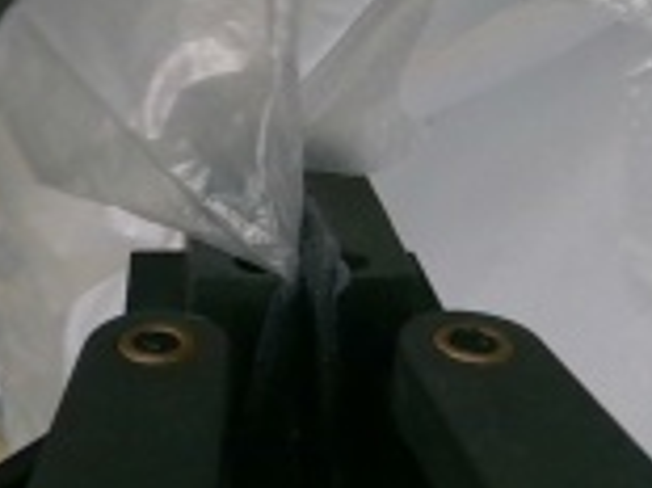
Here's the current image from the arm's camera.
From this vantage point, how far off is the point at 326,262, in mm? Depth: 93 millimetres.
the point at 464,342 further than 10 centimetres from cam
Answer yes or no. no
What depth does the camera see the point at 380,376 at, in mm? Around 86 millimetres.
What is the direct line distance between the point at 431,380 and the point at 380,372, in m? Around 0.015 metres, point to point.
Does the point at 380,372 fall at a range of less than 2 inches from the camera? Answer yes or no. no
